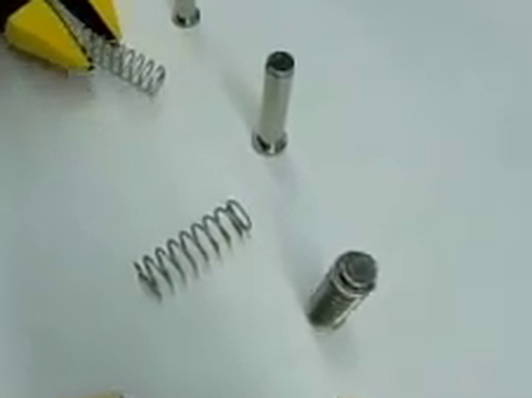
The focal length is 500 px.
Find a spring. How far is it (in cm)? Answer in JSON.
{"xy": [191, 248], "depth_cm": 21.6}
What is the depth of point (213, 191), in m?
0.23
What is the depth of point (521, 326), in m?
0.20
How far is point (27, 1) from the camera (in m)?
0.22
